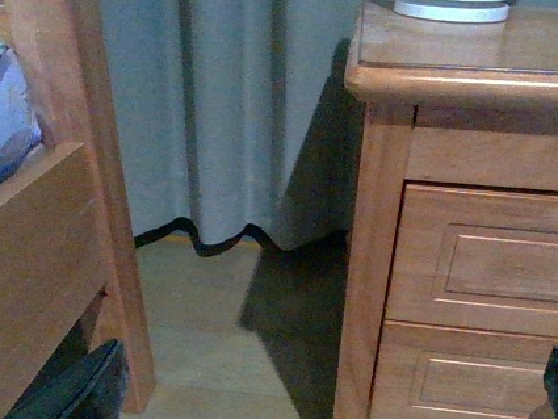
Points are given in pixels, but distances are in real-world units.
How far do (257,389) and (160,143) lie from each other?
1.559 feet

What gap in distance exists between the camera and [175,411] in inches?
26.99

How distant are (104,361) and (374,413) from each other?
0.516 m

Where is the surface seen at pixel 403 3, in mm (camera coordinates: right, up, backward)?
(144, 237, -622)

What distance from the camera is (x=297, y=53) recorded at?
2.675 ft

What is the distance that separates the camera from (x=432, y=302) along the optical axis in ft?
1.521

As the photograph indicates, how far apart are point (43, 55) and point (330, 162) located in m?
0.526

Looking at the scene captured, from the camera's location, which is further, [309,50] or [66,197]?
[309,50]

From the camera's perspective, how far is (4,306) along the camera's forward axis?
1.283 ft

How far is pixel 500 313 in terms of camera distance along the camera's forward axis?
0.458m

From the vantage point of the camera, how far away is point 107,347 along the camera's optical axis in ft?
0.309

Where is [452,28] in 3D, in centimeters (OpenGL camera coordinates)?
(17.6, 18.4, -54.5)

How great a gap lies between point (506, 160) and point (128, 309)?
424 mm

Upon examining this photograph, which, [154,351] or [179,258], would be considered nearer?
[154,351]

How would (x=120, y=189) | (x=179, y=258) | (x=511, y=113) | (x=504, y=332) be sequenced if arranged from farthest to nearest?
(x=179, y=258) → (x=120, y=189) → (x=504, y=332) → (x=511, y=113)

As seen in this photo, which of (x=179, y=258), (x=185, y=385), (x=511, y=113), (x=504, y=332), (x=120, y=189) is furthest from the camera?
(x=179, y=258)

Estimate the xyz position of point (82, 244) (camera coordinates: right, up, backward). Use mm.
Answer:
(-192, -35, -512)

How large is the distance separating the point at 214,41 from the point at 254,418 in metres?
0.560

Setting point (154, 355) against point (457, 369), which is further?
point (154, 355)

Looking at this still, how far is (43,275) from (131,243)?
172 millimetres

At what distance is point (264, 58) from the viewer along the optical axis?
86.9 cm

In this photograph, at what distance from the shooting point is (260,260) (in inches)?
40.56

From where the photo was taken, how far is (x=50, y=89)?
0.481 meters
